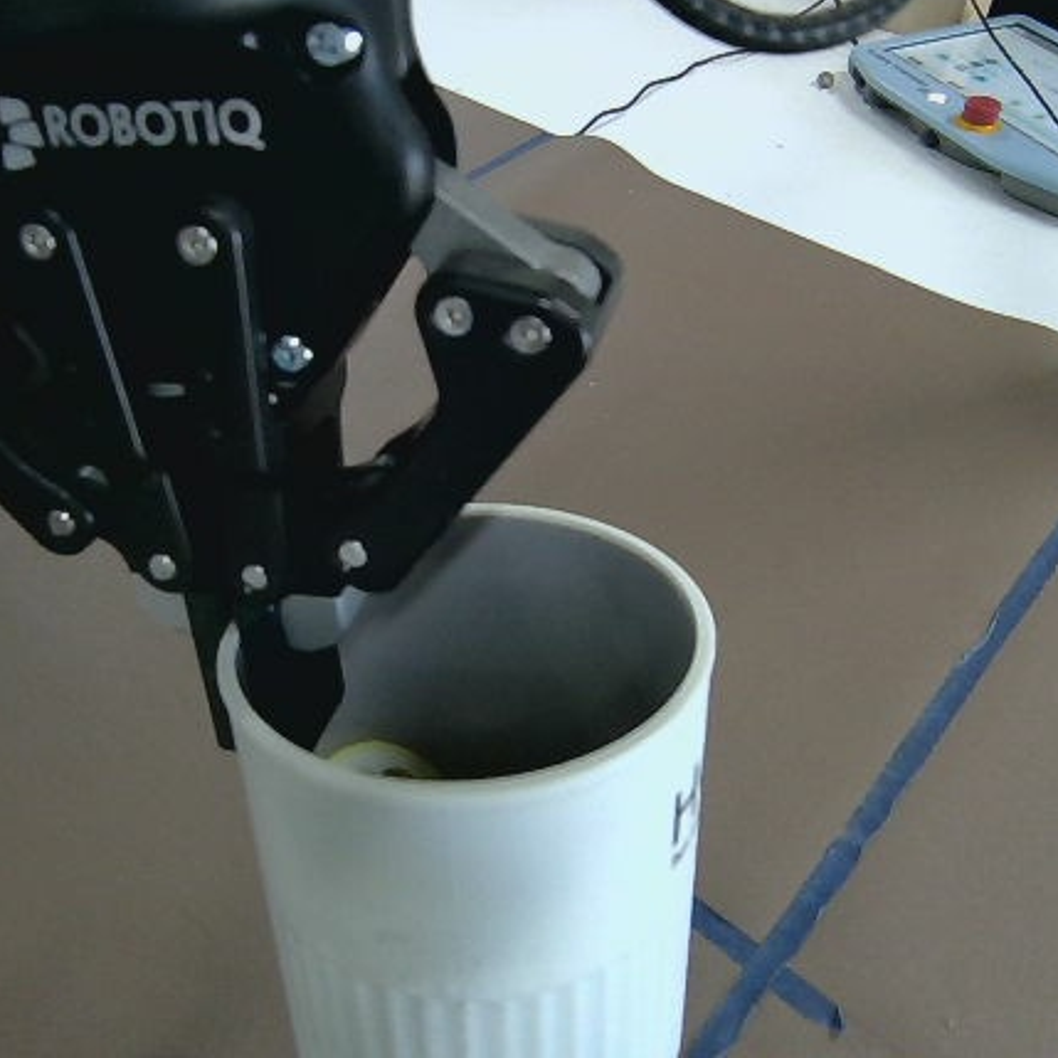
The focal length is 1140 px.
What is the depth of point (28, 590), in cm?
47.1
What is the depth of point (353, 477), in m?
0.194
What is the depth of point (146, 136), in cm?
16.0
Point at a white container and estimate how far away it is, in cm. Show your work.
Pixel: (492, 908)
Endpoints: (245, 781), (699, 781)
Size in pixels = 699 - 245 = 454 px
True size ~ 7.4 cm
Depth = focal length * true size / size in pixels = 1140 * 7.4 / 454 = 18.6 cm
